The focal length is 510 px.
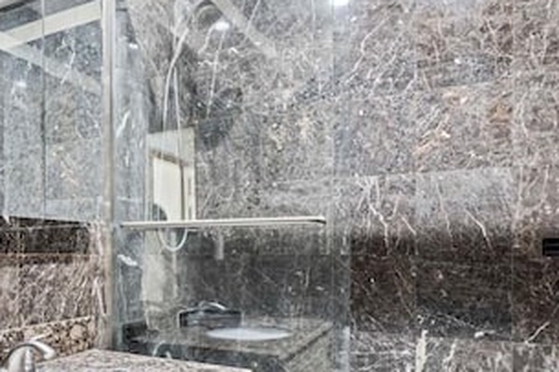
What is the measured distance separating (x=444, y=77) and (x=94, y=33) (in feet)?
4.53

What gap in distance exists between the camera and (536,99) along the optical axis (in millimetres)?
2187

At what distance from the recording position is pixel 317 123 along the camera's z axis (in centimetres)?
200

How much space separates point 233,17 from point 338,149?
0.69 metres

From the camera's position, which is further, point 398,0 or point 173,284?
point 398,0

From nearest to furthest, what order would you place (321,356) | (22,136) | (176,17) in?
(22,136) < (321,356) < (176,17)

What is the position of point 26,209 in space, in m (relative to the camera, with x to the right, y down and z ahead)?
(-0.69, 0.06, 1.31)

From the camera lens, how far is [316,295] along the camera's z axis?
1763 millimetres

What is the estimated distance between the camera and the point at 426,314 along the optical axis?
2179mm

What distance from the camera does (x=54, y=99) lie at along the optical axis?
150 cm

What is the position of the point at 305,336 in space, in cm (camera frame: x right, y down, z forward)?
(8, 53, 177)

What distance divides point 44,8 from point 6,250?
71cm

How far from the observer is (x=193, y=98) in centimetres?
205

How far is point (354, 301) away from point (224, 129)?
92cm

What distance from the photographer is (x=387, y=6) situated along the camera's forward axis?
93.9 inches

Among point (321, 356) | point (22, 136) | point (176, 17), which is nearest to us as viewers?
point (22, 136)

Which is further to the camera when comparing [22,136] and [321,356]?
[321,356]

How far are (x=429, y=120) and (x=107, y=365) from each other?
162 centimetres

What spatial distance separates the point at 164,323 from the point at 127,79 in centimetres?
92

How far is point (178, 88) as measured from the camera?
6.72ft

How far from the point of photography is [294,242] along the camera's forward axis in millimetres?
1783

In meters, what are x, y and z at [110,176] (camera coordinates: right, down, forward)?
(-0.63, -0.03, 1.84)
